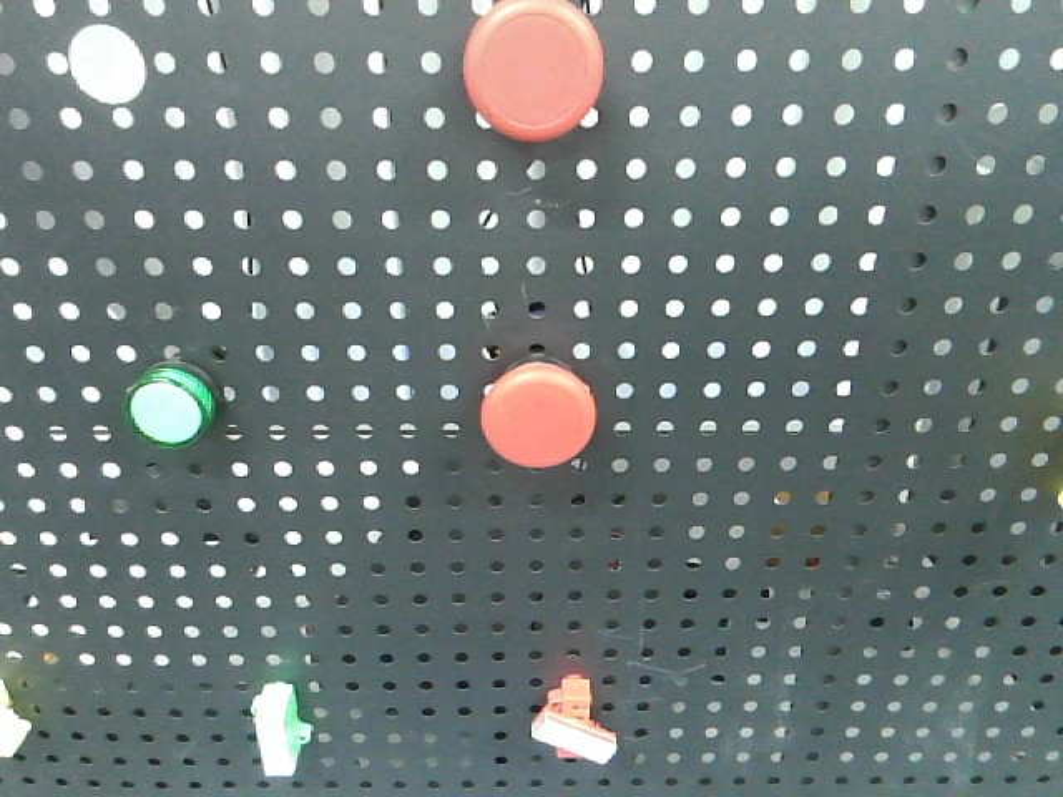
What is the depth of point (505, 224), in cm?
26.8
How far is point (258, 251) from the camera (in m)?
0.269
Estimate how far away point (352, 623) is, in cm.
33.9
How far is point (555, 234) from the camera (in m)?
0.268
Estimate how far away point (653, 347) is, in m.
0.285
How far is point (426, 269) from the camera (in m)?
0.273
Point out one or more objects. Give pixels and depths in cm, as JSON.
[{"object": "black perforated pegboard panel", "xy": [701, 434], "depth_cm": 30.0}]
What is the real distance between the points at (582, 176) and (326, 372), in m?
0.111
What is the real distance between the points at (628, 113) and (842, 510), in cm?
17.5
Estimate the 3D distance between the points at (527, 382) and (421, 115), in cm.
9.0
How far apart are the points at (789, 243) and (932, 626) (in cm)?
18.5
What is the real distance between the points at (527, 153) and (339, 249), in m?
0.069
